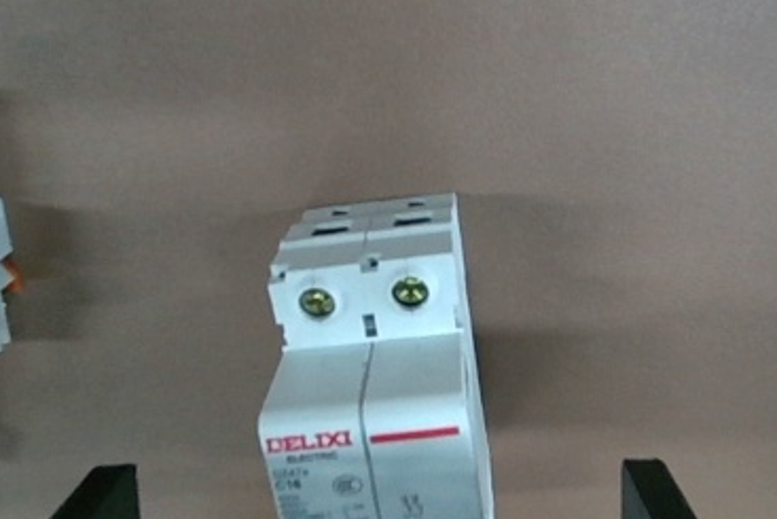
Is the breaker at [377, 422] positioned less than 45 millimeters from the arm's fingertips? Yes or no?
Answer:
yes
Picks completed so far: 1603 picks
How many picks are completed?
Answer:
1603 picks have been completed so far.
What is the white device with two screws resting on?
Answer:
A plain brownish surface
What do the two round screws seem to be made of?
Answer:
They seem to be made of metal.
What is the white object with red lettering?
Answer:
It is a Delixi circuit breaker.
